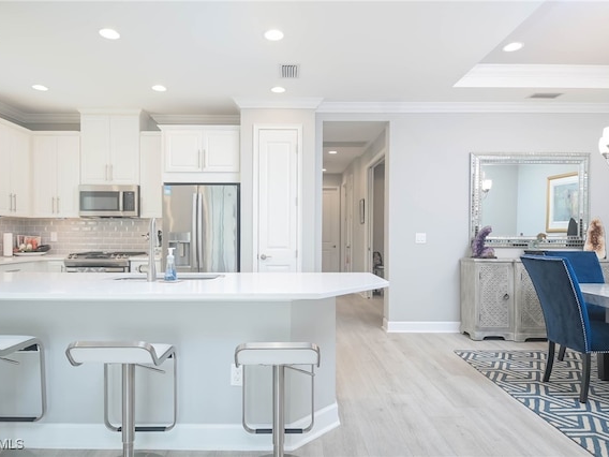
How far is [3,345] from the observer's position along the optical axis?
1.79 m

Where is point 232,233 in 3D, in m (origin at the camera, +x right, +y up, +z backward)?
(-0.79, -0.05, -4.18)

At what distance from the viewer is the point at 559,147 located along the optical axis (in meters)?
4.60

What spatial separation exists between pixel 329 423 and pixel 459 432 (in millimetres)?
764

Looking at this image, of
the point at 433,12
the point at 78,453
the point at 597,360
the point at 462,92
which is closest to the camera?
the point at 78,453

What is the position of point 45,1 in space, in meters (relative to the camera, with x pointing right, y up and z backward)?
(-1.63, 1.43, -2.39)

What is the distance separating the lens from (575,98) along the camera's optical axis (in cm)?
436

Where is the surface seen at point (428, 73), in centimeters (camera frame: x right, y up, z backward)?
(113, 142, -360)

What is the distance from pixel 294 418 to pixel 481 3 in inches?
108

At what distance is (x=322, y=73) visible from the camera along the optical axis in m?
3.53

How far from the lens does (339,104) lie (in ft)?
14.7

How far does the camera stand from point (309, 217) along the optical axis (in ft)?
14.1

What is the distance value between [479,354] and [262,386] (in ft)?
8.30

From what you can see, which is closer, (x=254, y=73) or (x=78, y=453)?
(x=78, y=453)

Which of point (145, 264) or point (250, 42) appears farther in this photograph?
point (145, 264)

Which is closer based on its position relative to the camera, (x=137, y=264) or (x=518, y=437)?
(x=518, y=437)

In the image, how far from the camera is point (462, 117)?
15.1ft

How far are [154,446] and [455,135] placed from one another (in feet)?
14.0

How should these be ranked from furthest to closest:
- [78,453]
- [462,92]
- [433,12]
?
[462,92] → [433,12] → [78,453]

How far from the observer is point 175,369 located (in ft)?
6.25

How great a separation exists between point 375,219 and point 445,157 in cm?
285

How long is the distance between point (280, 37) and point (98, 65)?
1.70 metres

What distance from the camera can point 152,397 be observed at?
2.14 m
